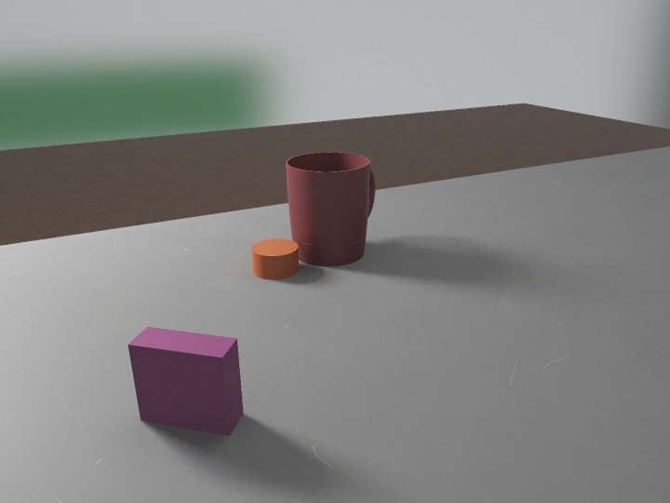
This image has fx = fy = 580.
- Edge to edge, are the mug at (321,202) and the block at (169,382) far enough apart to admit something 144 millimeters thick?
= yes
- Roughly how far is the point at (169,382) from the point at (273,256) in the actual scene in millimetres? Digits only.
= 217
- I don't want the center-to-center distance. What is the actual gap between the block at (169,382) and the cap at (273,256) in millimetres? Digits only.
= 193
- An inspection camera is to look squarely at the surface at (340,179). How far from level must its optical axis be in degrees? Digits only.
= 0
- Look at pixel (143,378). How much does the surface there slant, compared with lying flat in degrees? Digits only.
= 90
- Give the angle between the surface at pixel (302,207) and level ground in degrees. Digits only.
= 88
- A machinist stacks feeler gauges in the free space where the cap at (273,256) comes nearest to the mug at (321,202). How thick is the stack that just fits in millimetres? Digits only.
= 7
